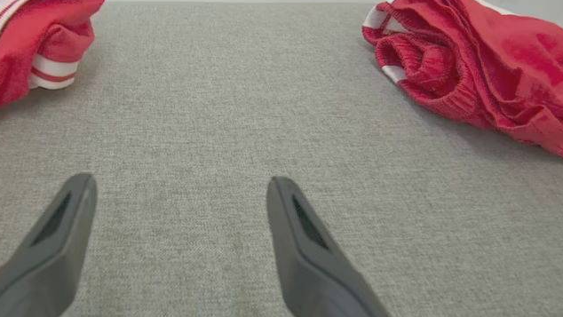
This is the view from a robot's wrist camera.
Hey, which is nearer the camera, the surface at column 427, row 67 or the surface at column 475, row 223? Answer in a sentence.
I'd say the surface at column 475, row 223.

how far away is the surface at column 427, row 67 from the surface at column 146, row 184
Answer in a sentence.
They're about 17.5 centimetres apart.

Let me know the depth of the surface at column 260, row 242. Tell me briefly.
Estimated at 18.3 centimetres.

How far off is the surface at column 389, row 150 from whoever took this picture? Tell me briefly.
About 24.4 centimetres.

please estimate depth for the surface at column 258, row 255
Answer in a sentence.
It's 17.9 centimetres away.

